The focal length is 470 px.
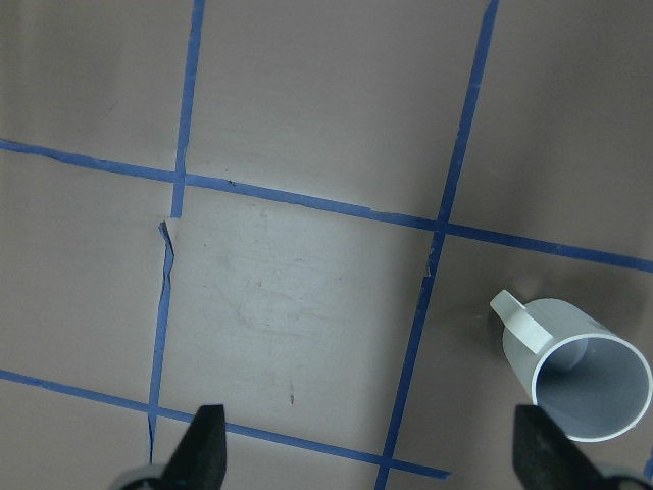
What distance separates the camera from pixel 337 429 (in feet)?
1.528

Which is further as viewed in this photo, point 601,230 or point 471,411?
point 471,411

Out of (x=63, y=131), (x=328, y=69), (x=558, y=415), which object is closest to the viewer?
(x=558, y=415)

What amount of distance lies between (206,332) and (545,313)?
30.6 cm

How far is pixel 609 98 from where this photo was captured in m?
0.387

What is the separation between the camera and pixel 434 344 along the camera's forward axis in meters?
0.440

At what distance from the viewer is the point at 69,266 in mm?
462

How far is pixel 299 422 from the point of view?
0.468m

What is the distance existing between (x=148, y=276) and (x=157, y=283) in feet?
0.036

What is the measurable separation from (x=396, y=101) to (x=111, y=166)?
0.873 feet

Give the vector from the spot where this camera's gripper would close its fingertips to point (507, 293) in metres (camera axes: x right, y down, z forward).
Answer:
(0.138, -0.018, 0.239)

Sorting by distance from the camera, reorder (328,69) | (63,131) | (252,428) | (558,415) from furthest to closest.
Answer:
(252,428), (63,131), (328,69), (558,415)

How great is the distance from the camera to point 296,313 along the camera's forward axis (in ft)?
1.469

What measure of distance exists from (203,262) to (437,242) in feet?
0.714

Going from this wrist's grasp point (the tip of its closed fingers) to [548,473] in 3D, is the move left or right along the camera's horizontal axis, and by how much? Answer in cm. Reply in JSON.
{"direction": "right", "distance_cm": 4.4}

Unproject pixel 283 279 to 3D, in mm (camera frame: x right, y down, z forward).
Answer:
(-43, 30, 443)

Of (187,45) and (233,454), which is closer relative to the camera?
(187,45)

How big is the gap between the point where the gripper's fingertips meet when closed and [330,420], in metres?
0.325

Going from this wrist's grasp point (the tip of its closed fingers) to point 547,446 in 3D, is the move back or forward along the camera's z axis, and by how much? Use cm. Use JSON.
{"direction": "back", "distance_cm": 3.7}

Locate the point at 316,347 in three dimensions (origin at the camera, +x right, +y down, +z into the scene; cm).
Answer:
(-1.2, 9.6, 45.2)

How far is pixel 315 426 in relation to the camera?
46.8 cm

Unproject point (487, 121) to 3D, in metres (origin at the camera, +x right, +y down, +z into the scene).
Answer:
(0.133, -0.105, 0.399)

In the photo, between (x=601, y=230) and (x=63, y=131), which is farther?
(x=63, y=131)

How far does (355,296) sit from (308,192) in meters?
0.105

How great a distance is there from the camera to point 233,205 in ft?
1.425

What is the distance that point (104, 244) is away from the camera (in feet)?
1.488
